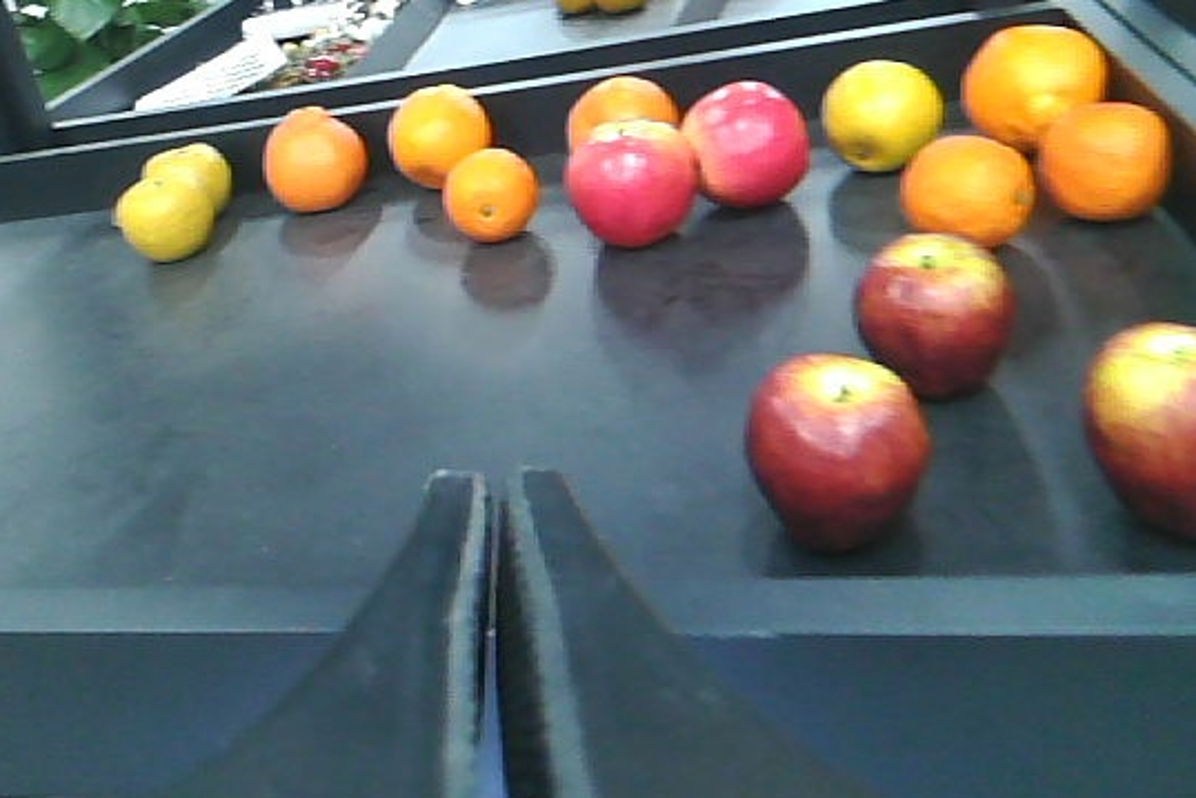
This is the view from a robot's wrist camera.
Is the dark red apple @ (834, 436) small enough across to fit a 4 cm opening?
No.

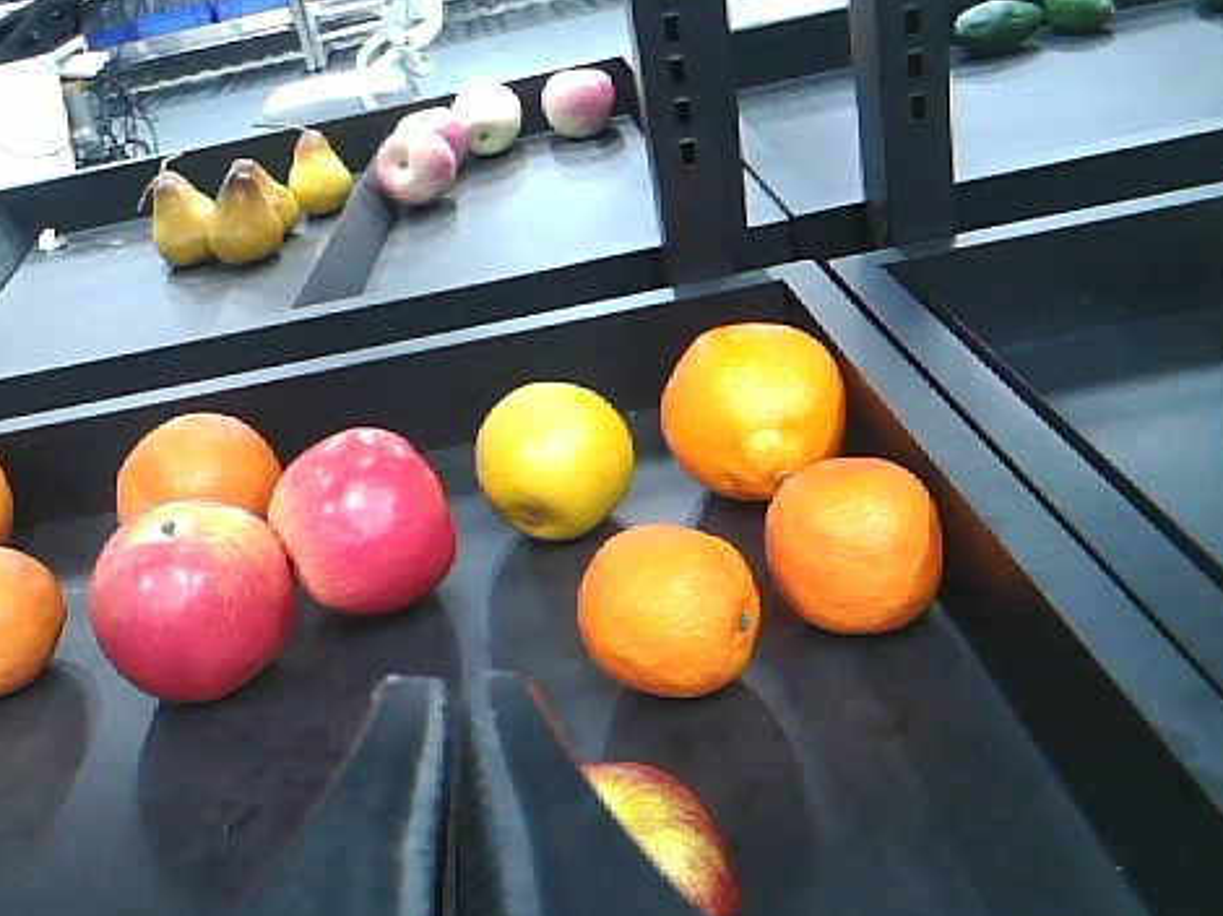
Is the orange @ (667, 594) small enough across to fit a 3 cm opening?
No.

